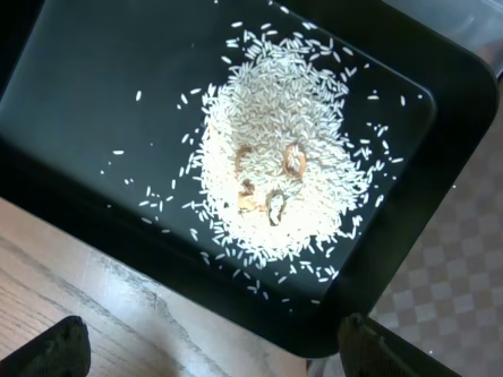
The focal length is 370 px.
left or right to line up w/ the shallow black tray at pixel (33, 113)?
left
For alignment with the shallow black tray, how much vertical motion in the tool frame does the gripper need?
up: 0.8 in
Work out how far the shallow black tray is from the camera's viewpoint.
9.4 in
